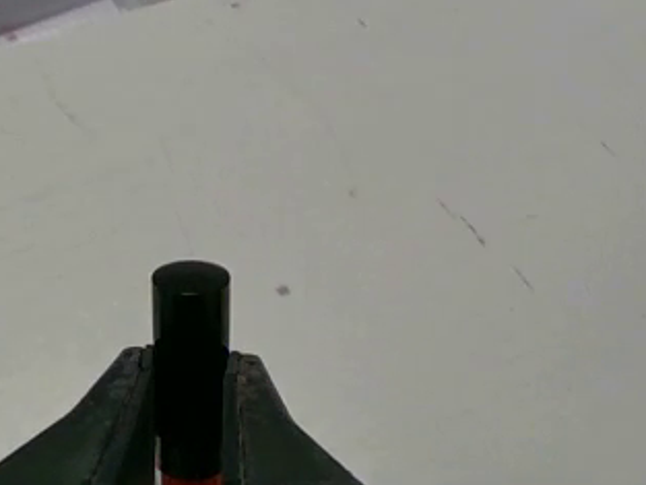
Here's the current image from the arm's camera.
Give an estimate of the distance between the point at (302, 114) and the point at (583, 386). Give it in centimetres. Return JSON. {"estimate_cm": 21.3}
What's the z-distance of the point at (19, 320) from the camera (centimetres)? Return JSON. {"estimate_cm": 38.8}
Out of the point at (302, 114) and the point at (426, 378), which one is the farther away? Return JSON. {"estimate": "point at (302, 114)"}
